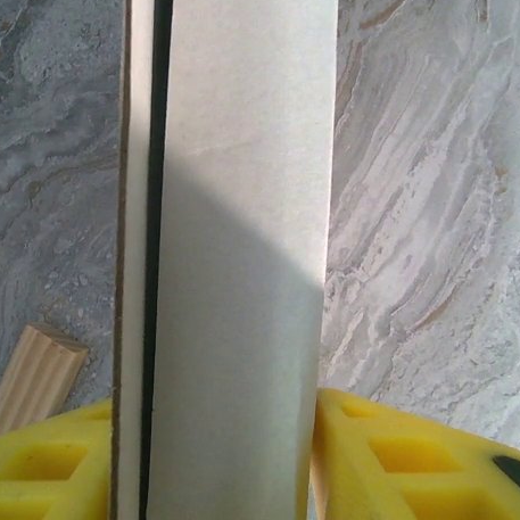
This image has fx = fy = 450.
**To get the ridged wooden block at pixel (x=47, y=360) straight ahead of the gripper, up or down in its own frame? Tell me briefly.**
Go down.

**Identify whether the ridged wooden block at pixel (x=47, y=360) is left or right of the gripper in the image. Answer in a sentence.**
To reach the ridged wooden block at pixel (x=47, y=360), the hand has to go left.

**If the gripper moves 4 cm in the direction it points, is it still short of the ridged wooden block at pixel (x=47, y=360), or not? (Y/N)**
Y.

